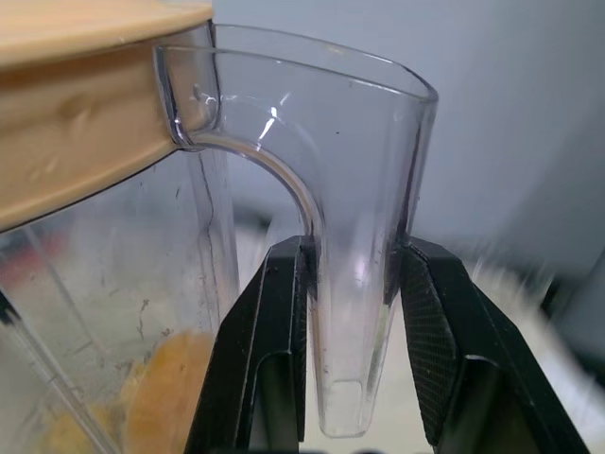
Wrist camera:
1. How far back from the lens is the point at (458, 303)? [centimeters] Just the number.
6.7
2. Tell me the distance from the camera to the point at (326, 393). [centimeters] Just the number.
11.5
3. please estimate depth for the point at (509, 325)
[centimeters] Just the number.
6.5
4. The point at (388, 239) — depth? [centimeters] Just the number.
8.2
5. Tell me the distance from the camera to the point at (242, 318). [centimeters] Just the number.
6.7
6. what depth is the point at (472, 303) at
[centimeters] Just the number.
6.7
